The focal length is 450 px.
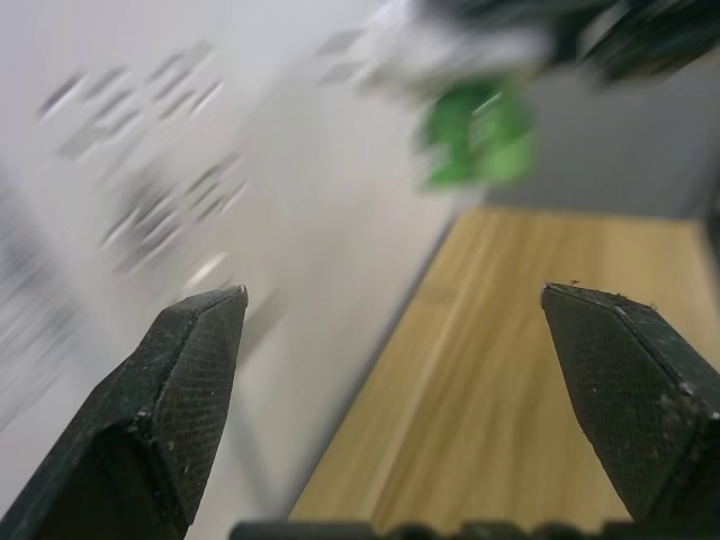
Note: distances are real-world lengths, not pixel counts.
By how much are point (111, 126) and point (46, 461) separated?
0.116 meters

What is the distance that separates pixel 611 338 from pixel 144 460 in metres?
0.078

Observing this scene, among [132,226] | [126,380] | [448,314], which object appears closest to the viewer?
[126,380]

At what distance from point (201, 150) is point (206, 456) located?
0.434ft

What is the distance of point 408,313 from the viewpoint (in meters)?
0.468

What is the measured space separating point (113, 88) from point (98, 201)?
3.6 centimetres

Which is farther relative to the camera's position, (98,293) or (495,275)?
(495,275)

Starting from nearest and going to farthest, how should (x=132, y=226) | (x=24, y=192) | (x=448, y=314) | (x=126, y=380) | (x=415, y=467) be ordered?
(x=126, y=380), (x=24, y=192), (x=132, y=226), (x=415, y=467), (x=448, y=314)

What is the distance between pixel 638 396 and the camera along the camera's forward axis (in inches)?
2.74

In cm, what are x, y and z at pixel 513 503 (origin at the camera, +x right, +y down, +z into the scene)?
(10.3, 15.4, 28.5)

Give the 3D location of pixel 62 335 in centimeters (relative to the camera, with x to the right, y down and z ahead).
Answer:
(-9.4, 2.3, 14.2)

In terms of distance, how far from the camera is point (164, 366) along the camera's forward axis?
0.068 metres

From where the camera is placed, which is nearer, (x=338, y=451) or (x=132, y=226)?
(x=132, y=226)

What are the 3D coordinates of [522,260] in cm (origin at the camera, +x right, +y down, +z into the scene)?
(19.7, -0.6, 52.1)

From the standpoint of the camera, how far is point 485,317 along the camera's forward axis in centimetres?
44.5

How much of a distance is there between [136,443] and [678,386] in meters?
0.076

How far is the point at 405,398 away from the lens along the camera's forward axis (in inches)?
14.59

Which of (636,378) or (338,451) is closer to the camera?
(636,378)

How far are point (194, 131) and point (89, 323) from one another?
8.0cm

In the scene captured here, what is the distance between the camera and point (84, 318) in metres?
0.143

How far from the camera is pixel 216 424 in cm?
8.3

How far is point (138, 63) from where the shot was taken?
14.7 centimetres

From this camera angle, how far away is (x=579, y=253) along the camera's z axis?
0.514 m
